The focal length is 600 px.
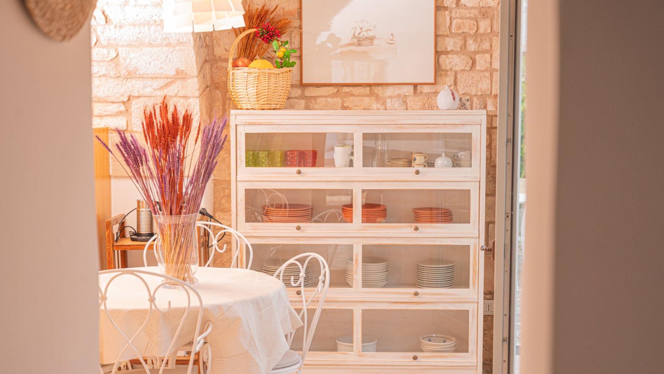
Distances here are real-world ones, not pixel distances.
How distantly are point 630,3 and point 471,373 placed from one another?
2.91m

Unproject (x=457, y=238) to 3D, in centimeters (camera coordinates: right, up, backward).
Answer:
(75, -30, -355)

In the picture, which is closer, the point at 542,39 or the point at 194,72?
the point at 542,39

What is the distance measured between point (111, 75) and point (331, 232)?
1.57m

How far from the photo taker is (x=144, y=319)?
82.1 inches

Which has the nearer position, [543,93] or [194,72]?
[543,93]

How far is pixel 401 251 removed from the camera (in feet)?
12.0

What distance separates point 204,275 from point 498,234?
1305mm

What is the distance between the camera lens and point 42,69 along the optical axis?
0.88 meters

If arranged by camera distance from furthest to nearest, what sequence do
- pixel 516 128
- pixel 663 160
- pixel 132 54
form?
pixel 132 54 → pixel 516 128 → pixel 663 160

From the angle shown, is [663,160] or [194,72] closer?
[663,160]

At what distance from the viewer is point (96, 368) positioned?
108 cm

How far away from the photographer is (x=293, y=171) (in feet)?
11.7

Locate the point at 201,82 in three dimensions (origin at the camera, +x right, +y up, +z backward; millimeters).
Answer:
(-781, 624, -3570)

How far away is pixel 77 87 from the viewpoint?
100 cm

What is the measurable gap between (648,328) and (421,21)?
3042 mm

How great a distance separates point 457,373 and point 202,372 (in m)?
1.67

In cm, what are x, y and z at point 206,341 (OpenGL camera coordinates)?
(-46, -57, -218)

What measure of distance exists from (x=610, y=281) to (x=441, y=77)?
2919 millimetres

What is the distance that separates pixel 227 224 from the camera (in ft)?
12.9

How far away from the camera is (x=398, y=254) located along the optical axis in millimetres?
3645

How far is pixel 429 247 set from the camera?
361cm

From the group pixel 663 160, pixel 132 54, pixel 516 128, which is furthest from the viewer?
pixel 132 54
